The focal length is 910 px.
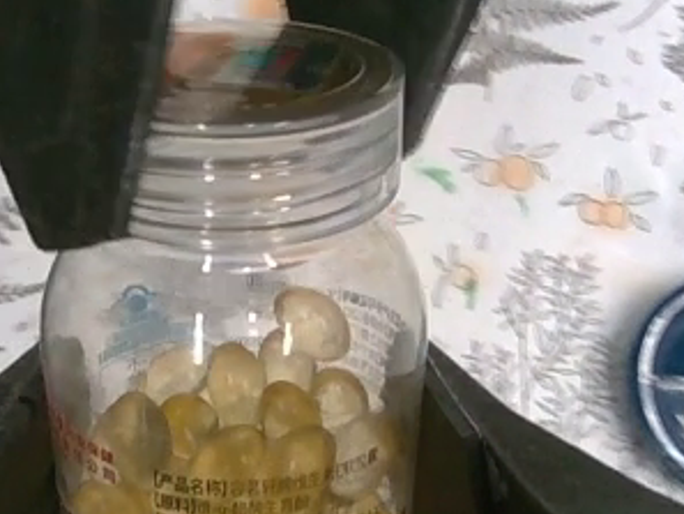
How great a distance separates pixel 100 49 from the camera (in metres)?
0.076

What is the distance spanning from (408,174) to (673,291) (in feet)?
0.311

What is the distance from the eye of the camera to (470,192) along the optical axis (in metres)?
0.324

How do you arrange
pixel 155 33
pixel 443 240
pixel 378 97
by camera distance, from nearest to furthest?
pixel 155 33 < pixel 378 97 < pixel 443 240

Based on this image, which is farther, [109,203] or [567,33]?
[567,33]

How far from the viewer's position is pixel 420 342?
0.117 meters

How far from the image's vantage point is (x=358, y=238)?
0.105 meters

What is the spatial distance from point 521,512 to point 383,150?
40 millimetres

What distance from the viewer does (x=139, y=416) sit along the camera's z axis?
101 millimetres

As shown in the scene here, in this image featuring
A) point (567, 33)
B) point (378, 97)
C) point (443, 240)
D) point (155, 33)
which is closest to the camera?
point (155, 33)

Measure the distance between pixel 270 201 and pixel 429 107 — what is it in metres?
0.035

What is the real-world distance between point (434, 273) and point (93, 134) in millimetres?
241

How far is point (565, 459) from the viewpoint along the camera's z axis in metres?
0.097

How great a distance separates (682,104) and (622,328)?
0.086 m

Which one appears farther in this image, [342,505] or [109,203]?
[342,505]

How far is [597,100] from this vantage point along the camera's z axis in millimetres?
335

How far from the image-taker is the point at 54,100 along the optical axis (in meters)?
0.081

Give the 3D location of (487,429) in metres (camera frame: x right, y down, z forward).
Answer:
(0.016, 0.019, 0.104)

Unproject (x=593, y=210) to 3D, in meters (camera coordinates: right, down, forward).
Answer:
(0.087, -0.016, 0.325)

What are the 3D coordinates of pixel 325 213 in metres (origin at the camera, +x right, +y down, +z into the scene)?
(-0.002, -0.005, 0.097)

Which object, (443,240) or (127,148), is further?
(443,240)

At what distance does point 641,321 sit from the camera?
318mm

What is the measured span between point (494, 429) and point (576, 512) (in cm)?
2.3
